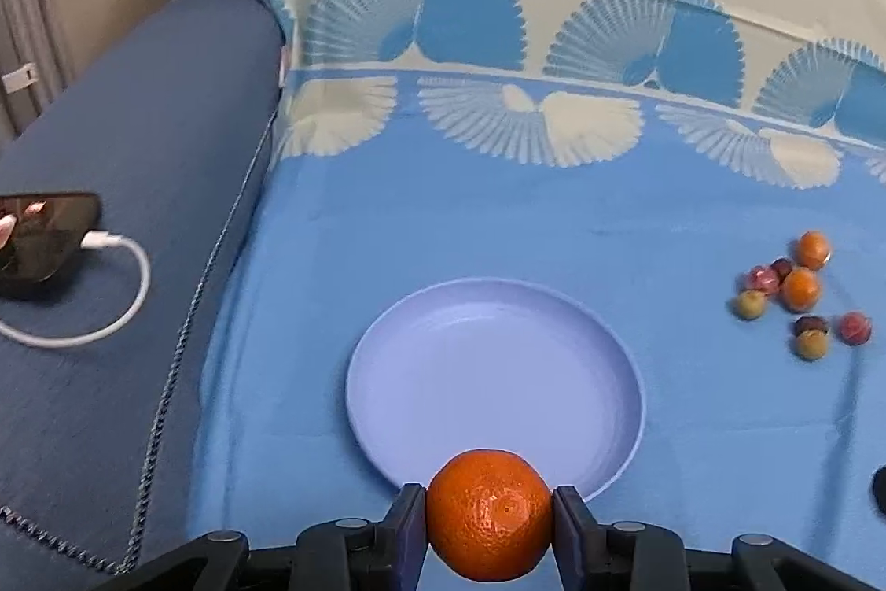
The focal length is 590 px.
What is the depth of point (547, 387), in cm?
41.5
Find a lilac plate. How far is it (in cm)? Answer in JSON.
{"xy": [468, 362], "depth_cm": 42.3}
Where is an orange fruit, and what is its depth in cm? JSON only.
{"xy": [490, 515], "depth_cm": 12.8}
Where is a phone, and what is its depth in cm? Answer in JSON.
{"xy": [14, 245], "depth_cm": 23.4}
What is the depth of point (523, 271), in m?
0.501
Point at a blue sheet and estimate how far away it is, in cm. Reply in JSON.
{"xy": [359, 241], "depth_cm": 50.6}
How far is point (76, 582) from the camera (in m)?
0.209
